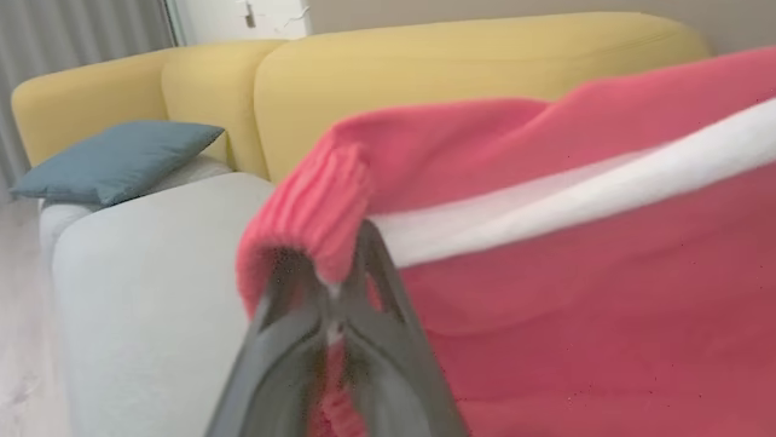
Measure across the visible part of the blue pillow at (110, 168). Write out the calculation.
True size ~ 49.7 cm
Opposite edges: (46, 198), (204, 125)
Size in pixels = sqrt((204 - 46)**2 + (198 - 125)**2) = 174 px
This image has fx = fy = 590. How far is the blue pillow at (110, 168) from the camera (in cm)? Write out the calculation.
Distance = focal length * true size / size in pixels = 590 * 49.7 / 174 = 168.5 cm
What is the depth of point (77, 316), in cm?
99.0
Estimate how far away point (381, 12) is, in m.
1.546
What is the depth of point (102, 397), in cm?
74.4
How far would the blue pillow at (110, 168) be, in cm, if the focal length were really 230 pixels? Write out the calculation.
Distance = focal length * true size / size in pixels = 230 * 49.7 / 174 = 65.7 cm
